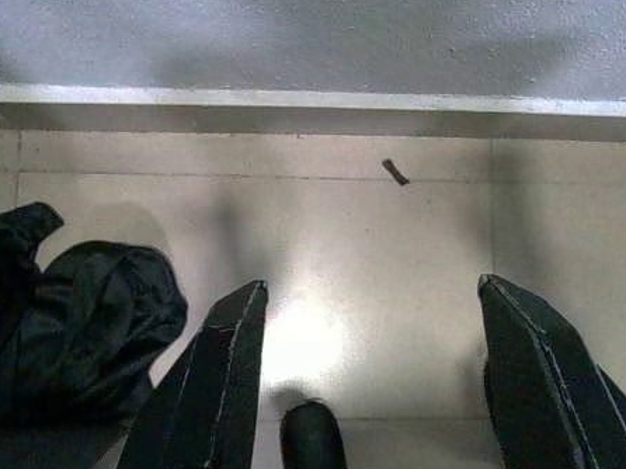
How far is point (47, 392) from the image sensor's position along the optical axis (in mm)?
578

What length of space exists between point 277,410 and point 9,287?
32.2 centimetres

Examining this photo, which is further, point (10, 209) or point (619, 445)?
point (10, 209)

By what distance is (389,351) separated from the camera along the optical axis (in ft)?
2.256

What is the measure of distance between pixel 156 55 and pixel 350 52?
6.73 inches

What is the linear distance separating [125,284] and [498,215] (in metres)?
0.452

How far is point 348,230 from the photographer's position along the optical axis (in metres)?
0.698

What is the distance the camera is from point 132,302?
2.020 feet

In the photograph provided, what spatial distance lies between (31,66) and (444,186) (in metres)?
0.474

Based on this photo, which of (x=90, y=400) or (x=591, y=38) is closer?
(x=591, y=38)

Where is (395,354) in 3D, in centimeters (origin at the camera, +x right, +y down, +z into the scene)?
(9.7, 14.3, 68.8)

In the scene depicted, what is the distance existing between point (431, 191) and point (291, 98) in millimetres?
224

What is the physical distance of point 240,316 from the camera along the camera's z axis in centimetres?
9.6

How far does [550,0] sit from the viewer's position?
1.360 ft

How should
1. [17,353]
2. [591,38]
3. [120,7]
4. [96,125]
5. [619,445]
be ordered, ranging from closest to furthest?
1. [619,445]
2. [120,7]
3. [591,38]
4. [17,353]
5. [96,125]

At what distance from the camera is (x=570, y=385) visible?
0.078 meters

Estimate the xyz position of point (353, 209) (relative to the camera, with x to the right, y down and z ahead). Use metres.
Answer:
(0.048, -0.030, 0.701)

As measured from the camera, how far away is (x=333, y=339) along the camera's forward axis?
68.3 cm

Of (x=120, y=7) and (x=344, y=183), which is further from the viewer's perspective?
(x=344, y=183)

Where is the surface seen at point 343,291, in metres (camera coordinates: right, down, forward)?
(0.036, 0.068, 0.690)

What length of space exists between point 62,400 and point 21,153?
0.974 feet

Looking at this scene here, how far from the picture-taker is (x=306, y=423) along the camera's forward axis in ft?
2.093

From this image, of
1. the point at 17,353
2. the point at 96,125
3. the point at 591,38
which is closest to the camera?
the point at 591,38
